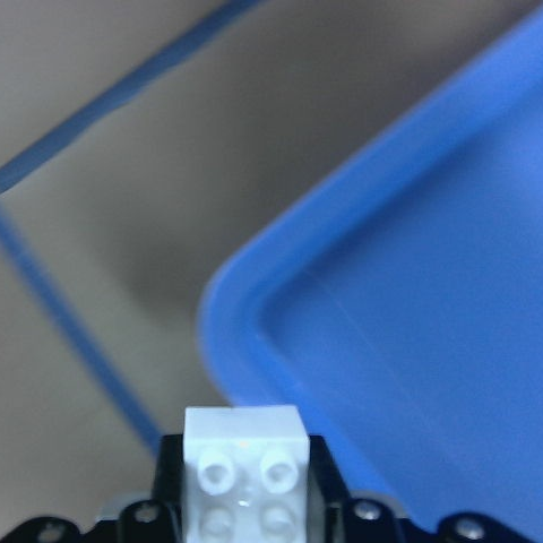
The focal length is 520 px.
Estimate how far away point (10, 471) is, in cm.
24.5
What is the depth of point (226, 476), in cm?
13.6
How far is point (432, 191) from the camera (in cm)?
23.2
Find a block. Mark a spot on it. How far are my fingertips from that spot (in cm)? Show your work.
Where the fingertips would meet: at (247, 461), depth ≈ 16.0 cm
Block: at (244, 453), depth ≈ 13.7 cm
Ahead = object depth - fingertip depth = 13.7 - 16.0 = -2.3 cm
Right of the fingertips ≈ -0.2 cm
Down from the fingertips ≈ -1.1 cm
Distance = √(ahead² + right² + down²) = √((-2.3)² + (-0.2)² + (-1.1)²) = 2.6 cm
